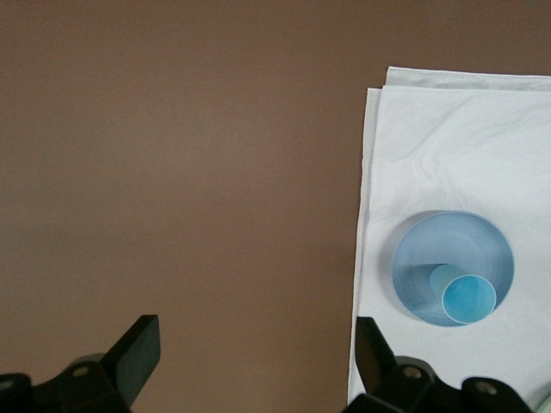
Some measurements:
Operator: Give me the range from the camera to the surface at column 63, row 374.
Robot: 10.2 centimetres
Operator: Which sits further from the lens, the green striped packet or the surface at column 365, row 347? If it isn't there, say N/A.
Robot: N/A
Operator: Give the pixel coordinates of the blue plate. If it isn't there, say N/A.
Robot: column 430, row 259
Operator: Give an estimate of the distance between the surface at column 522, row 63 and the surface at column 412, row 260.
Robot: 36.0 centimetres
